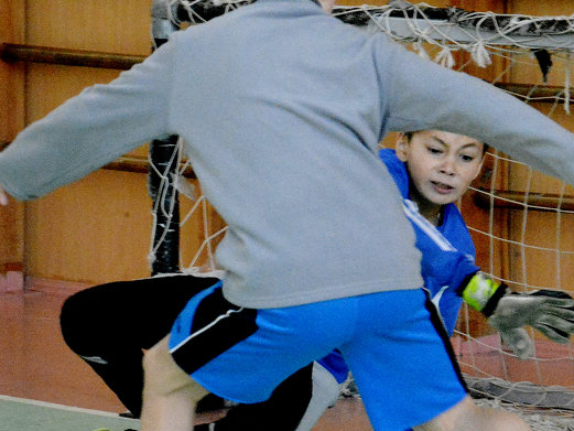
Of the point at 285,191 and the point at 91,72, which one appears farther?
the point at 91,72

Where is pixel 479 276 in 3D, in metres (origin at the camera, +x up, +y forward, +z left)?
(-0.15, 9.34, -0.49)

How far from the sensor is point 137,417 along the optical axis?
11079mm

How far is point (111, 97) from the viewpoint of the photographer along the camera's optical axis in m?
7.50

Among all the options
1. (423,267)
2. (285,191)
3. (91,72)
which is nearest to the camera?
(285,191)

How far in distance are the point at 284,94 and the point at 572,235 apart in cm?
901

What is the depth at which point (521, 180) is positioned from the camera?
644 inches

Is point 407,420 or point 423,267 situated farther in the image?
point 423,267

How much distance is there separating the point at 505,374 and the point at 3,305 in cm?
430

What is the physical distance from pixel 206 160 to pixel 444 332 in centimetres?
83

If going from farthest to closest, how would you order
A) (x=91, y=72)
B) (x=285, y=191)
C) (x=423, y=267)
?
(x=91, y=72) → (x=423, y=267) → (x=285, y=191)

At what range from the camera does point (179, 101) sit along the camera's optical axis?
7.38 metres

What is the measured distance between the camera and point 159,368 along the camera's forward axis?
756 centimetres

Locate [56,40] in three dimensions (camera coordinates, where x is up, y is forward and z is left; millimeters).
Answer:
(922, 19435, 1212)

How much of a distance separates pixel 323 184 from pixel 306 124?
0.13 meters

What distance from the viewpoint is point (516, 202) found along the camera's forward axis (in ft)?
52.0

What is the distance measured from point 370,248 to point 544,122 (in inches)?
16.8

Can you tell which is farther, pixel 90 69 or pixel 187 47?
pixel 90 69

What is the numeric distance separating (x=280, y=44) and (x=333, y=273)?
47cm

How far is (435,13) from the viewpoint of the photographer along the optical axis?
40.1 feet

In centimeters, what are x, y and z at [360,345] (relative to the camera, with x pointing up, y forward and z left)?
(-27, 764, -15)

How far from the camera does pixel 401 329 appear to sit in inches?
300

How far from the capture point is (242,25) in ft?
24.0
